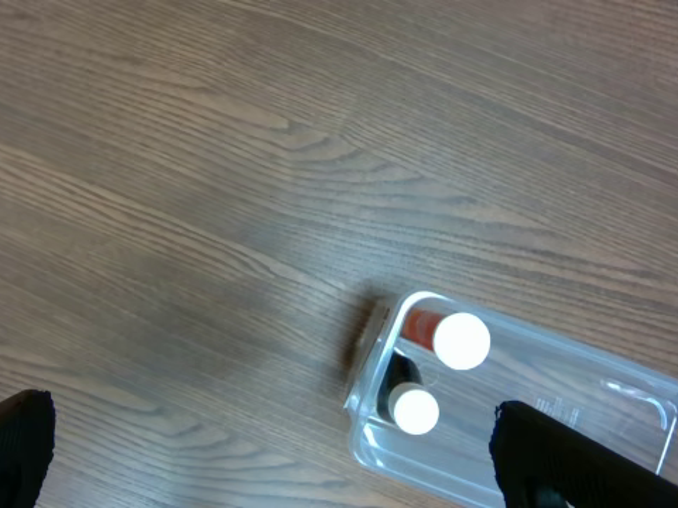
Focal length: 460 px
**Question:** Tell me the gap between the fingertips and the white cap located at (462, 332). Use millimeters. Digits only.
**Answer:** 217

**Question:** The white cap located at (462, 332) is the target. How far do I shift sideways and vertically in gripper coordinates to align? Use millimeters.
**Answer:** right by 116 / down by 92

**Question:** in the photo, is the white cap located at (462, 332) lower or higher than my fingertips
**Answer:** higher

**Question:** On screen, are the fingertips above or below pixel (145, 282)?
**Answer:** below

